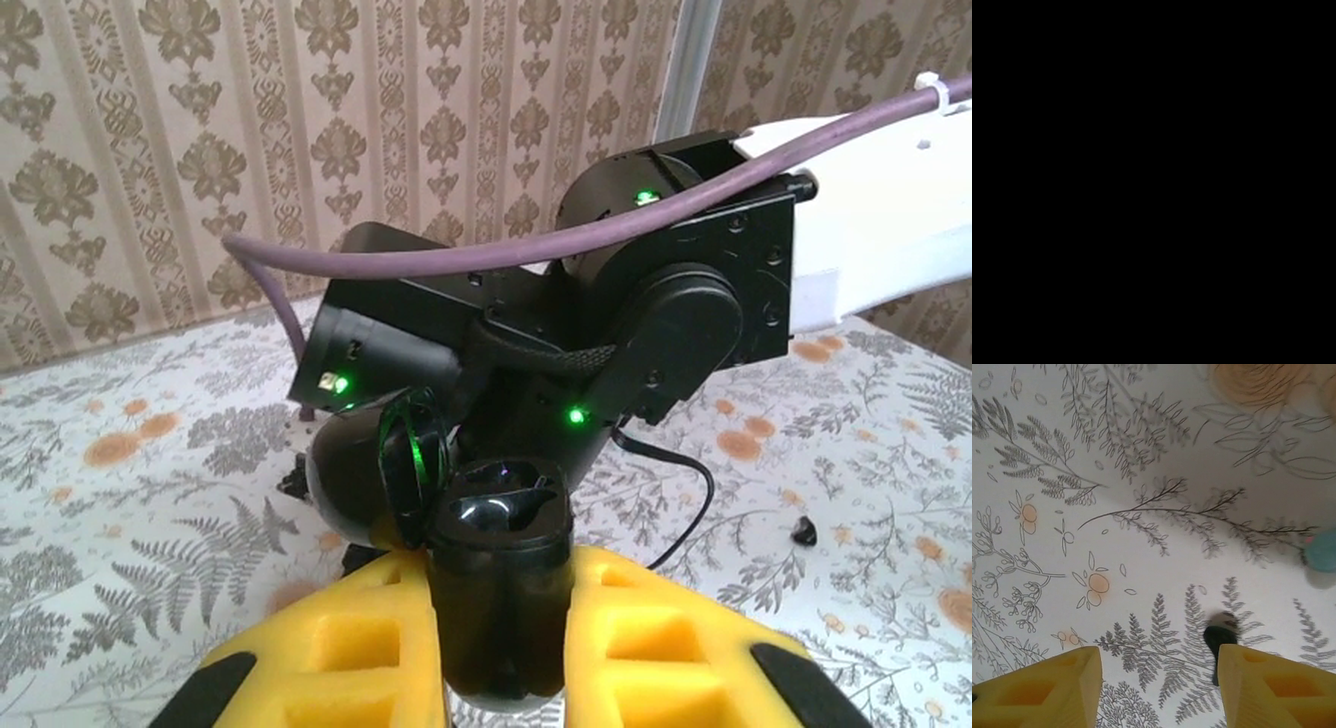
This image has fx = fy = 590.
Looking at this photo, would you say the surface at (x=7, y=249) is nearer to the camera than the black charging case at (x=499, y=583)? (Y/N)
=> N
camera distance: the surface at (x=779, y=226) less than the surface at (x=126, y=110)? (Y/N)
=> Y
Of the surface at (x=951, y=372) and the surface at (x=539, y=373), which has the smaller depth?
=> surface at (x=539, y=373)
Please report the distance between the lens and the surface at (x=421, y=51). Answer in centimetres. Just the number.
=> 68.6
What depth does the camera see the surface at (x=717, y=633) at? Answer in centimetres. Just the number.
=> 6.4
